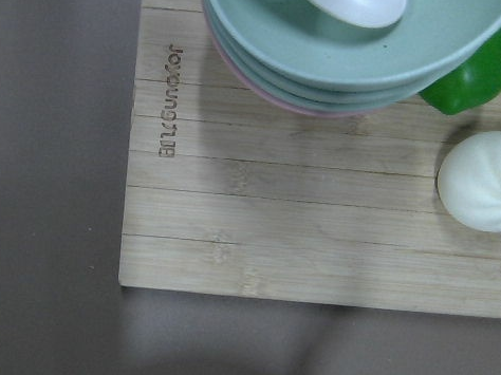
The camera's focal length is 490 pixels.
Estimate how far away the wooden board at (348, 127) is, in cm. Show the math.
Real span ≈ 21.1 cm
Edge pixels: (135, 109), (464, 137)
Span in pixels = √((464 − 135)² + (137 − 109)²) = 330 px
Depth = focal length × real span / span in pixels = 490 × 21.1 / 330 = 31.3 cm
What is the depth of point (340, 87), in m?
0.20
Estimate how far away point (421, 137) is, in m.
0.31
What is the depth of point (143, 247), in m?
0.31
